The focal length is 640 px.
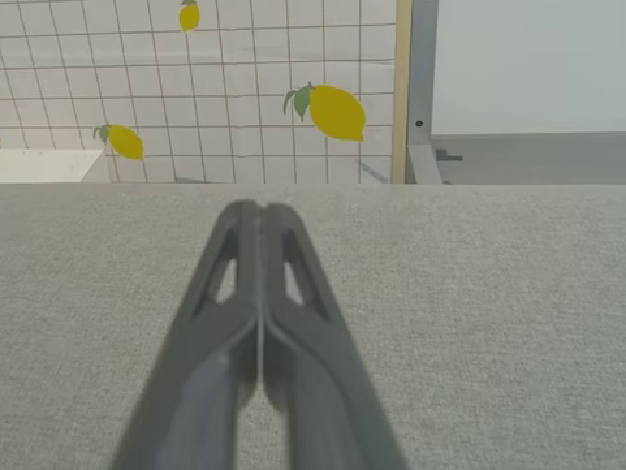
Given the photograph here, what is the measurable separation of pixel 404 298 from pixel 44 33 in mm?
740

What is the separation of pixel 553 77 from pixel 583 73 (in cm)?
4.2

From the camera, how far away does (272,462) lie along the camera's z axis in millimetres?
259

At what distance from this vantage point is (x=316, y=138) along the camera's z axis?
91.7cm

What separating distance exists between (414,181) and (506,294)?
0.657m

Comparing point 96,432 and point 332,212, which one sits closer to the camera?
point 96,432

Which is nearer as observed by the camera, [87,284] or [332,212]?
[87,284]

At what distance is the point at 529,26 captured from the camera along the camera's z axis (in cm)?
97.1

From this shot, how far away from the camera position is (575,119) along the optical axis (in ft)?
3.445

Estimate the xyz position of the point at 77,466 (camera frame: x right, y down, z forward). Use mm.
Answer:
(-93, 91, 255)

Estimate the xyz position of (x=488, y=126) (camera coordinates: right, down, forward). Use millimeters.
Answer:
(284, -178, 1068)

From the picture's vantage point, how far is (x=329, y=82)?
86.8 cm

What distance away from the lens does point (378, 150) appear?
0.921 m

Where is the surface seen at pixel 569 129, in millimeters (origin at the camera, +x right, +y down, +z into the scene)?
(407, -171, 1062)

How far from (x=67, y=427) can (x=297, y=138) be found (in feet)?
2.264

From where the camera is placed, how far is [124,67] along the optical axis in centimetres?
87.5

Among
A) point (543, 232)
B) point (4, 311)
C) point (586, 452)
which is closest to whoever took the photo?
point (586, 452)

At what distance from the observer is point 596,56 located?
0.991 m

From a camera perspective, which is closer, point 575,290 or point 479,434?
point 479,434

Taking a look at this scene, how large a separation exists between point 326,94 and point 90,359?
0.641m

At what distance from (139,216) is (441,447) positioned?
0.770 feet

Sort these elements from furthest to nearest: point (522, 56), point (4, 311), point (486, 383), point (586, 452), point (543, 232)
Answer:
point (522, 56), point (543, 232), point (4, 311), point (486, 383), point (586, 452)

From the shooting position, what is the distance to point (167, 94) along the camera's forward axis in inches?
35.26
